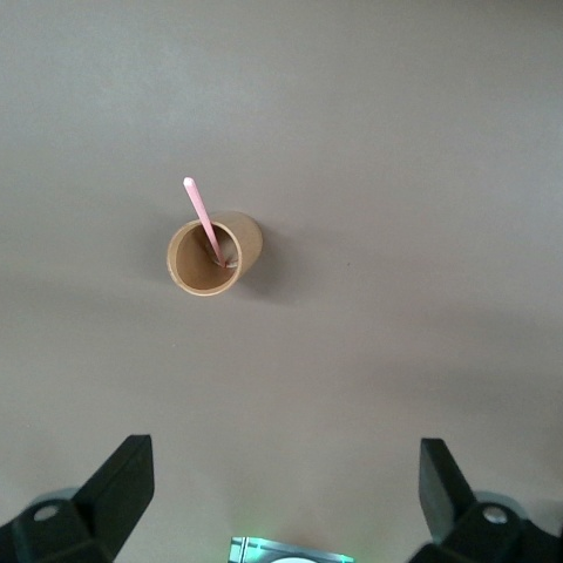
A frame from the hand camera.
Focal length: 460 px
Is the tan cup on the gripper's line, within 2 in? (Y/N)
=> N
